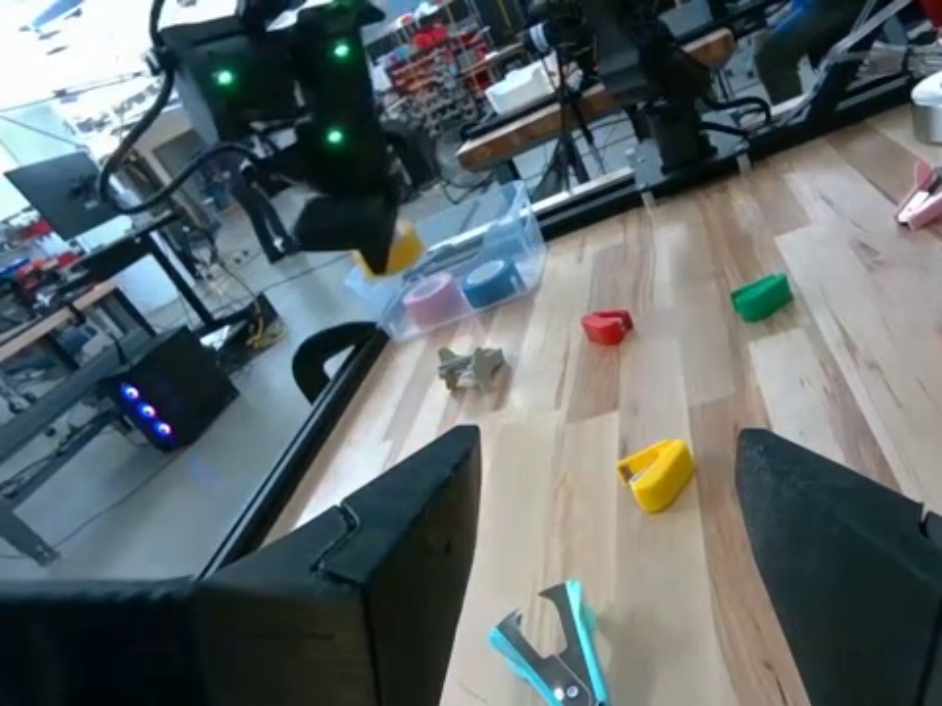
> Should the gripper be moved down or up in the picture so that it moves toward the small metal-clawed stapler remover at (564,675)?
down
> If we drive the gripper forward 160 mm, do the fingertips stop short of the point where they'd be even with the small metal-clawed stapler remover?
no
